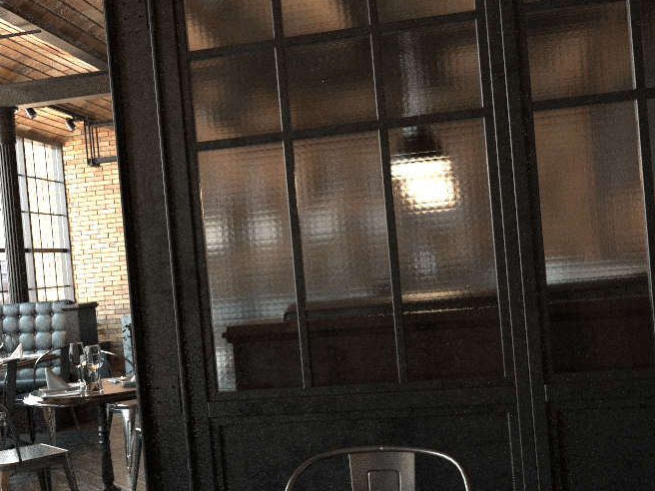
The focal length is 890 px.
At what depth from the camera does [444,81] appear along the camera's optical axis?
283cm

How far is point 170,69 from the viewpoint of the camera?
2936mm

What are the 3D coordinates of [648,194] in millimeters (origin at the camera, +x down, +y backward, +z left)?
(-151, -2731, -952)

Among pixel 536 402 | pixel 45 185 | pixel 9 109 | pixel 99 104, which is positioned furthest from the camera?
pixel 45 185

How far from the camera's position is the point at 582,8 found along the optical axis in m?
2.78

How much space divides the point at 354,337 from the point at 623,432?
86 cm

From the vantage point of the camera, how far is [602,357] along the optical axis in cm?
276

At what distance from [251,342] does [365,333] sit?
38 cm

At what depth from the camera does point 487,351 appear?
2808 millimetres

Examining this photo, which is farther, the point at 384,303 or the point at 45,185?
the point at 45,185

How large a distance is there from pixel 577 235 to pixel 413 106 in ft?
2.10

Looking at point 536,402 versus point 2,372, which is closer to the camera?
point 536,402

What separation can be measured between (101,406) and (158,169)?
7.64 ft

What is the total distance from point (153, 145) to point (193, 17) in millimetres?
442

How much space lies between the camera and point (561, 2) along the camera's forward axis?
277 centimetres

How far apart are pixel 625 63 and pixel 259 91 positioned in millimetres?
1126

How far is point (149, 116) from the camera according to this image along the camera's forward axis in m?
2.97

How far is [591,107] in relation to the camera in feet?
9.10

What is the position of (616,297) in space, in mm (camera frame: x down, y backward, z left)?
(161, -2756, -872)

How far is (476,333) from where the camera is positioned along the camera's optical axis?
2.81 m

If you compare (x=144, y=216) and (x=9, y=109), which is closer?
(x=144, y=216)

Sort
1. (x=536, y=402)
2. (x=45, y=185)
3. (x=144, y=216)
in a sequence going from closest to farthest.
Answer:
(x=536, y=402)
(x=144, y=216)
(x=45, y=185)

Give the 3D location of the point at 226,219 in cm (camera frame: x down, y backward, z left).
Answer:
(-9, -293, 34)
